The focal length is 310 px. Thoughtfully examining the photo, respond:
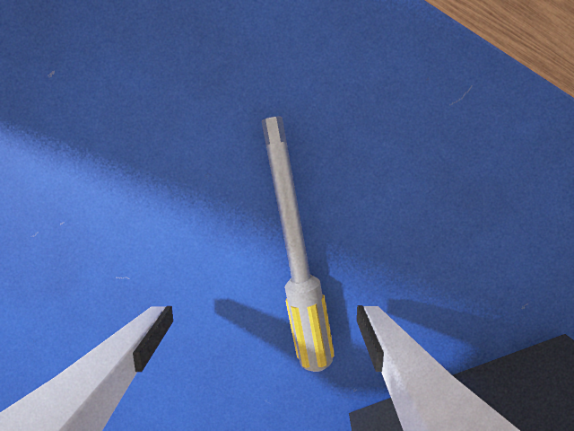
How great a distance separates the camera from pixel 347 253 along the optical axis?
0.15 metres

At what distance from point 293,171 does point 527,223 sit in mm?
107

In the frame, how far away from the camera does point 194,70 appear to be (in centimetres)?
13.1

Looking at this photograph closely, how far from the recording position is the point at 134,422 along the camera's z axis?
17.7 cm

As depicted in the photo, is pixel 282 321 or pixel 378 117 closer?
pixel 378 117

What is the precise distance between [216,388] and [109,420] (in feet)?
0.22

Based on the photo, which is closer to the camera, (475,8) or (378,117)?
(378,117)

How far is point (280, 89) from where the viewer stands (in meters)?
0.13

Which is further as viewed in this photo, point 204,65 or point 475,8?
point 475,8

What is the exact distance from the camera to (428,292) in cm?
15.0

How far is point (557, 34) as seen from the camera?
26.50 inches

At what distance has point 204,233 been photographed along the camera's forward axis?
0.485 feet

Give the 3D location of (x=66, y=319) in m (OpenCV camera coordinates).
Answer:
(-0.115, 0.054, 0.163)

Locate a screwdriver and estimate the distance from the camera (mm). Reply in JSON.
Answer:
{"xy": [301, 283], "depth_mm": 137}

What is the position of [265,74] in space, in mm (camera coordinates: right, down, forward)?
(-9, -59, 130)

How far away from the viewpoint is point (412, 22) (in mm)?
123

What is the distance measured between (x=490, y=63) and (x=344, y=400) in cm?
17.2

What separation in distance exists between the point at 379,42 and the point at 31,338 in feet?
0.73
